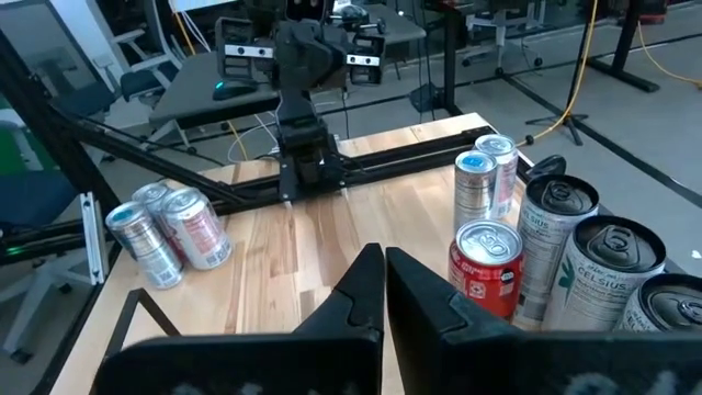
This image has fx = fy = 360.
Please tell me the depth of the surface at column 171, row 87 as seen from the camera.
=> It's 113.1 cm away.
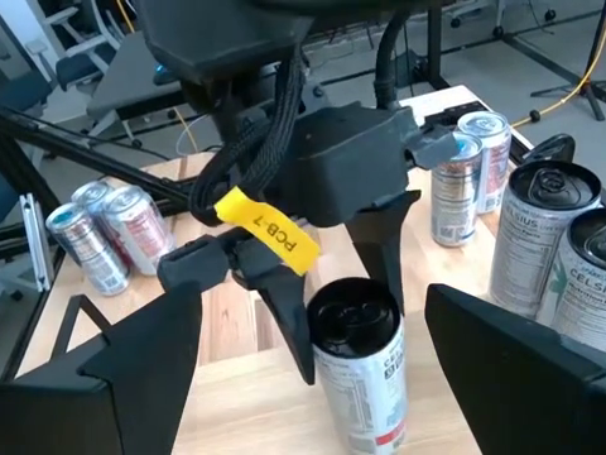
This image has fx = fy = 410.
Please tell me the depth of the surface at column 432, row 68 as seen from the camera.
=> It's 261.2 cm away.
